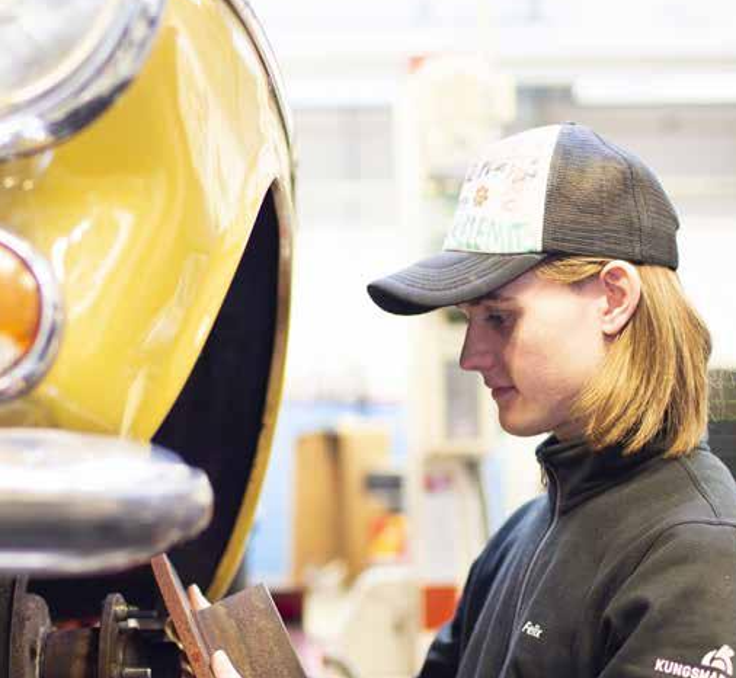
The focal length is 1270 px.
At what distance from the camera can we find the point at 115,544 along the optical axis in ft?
2.20

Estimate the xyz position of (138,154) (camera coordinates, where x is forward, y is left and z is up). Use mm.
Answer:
(967, 171, 138)

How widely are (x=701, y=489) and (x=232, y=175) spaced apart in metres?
0.52

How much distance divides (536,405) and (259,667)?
371 millimetres

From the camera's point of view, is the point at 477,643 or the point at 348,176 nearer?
the point at 477,643

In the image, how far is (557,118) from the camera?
1073cm

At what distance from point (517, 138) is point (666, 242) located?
185 millimetres

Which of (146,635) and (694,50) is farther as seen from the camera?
(694,50)

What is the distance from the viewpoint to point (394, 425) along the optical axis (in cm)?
985

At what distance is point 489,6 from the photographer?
470 cm

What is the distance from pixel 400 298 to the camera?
126 centimetres

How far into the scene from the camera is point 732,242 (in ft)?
36.6

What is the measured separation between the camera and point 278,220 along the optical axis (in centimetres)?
127

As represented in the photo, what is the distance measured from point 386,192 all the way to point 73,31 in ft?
33.4

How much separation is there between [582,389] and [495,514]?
629cm

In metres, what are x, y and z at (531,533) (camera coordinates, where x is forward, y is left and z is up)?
(1.36, -0.18, -0.21)

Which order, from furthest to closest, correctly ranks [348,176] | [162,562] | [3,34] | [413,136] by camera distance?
1. [348,176]
2. [413,136]
3. [162,562]
4. [3,34]

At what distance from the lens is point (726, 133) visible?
1149cm

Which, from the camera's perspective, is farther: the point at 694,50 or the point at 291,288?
the point at 694,50

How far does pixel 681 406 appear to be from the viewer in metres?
1.23

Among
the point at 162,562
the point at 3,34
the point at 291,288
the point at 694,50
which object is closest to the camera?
the point at 3,34

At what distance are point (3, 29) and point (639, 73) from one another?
836 cm

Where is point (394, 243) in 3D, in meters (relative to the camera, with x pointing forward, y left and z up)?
(11.05, -0.24, 0.83)
